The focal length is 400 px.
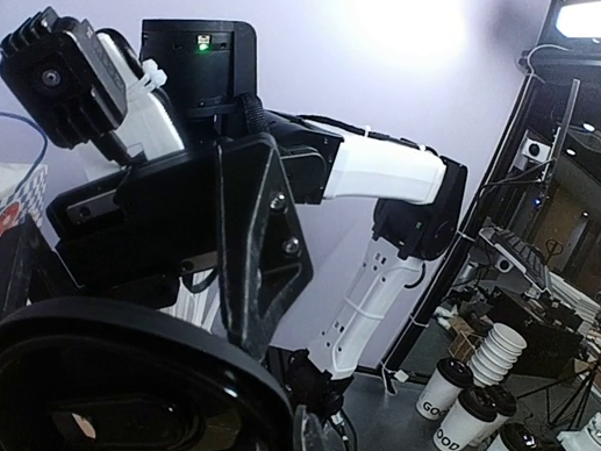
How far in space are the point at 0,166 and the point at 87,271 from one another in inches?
12.73

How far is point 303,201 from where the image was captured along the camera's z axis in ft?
0.943

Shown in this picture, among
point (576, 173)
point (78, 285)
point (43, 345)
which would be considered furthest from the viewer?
point (576, 173)

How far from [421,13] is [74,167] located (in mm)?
663

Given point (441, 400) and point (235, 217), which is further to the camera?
point (441, 400)

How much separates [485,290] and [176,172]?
4187 millimetres

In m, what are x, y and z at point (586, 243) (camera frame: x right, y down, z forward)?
(3.756, 0.245, 4.314)

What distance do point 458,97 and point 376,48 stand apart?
0.599 ft

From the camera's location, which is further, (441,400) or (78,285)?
(441,400)

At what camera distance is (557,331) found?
2899 mm

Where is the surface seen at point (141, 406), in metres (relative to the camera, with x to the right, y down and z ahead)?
(-0.038, 0.044, 0.085)

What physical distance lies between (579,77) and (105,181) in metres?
0.703

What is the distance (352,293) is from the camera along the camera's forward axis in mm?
508

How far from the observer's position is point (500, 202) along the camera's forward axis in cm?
72.8

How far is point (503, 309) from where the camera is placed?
3.295m

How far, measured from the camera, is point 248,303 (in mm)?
111

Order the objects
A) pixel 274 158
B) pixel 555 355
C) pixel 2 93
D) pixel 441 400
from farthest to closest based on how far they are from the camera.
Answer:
pixel 555 355 > pixel 441 400 > pixel 2 93 > pixel 274 158

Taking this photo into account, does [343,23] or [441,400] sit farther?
[441,400]

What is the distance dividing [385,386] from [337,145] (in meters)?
0.664

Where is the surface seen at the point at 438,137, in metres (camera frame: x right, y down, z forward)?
(0.257, -0.160, 0.696)

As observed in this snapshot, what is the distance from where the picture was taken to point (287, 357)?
0.767 metres

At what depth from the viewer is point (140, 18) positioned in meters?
0.550

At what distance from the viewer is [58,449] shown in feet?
0.287
